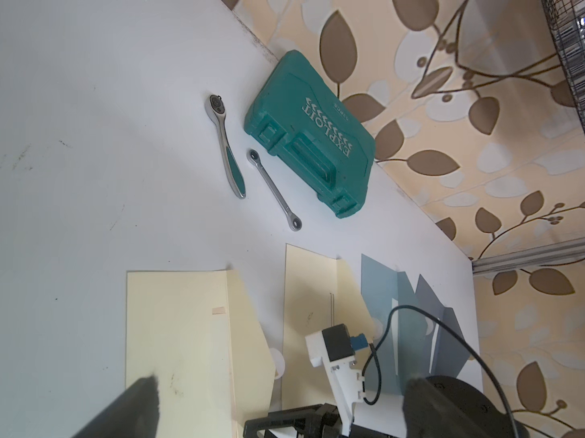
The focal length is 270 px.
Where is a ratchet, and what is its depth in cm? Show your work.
Pixel: (295, 223)
Edges: (250, 149), (299, 229)
Size in pixels = sqrt((299 - 250)^2 + (229 - 149)^2) = 94 px
Real size: about 14.0 cm
Depth = focal length * real size / size in pixels = 270 * 14.0 / 94 = 40.2 cm
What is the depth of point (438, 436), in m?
0.07
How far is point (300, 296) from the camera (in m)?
0.40
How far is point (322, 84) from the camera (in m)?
0.49
